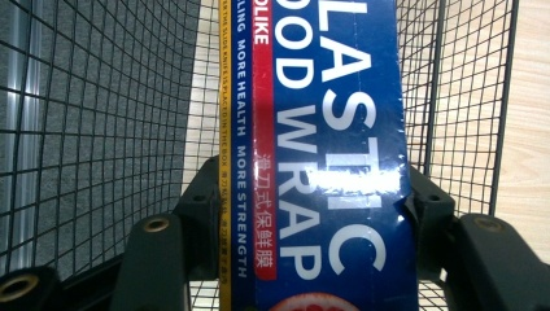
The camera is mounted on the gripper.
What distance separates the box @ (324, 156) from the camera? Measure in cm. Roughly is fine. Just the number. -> 7
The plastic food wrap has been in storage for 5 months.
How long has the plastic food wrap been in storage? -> 5 months
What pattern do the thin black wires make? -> A grid mesh
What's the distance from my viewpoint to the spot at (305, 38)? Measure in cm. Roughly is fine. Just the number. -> 8
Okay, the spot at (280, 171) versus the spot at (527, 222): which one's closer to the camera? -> spot at (280, 171)
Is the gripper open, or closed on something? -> Closed on a box
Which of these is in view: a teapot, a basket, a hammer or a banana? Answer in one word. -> Basket
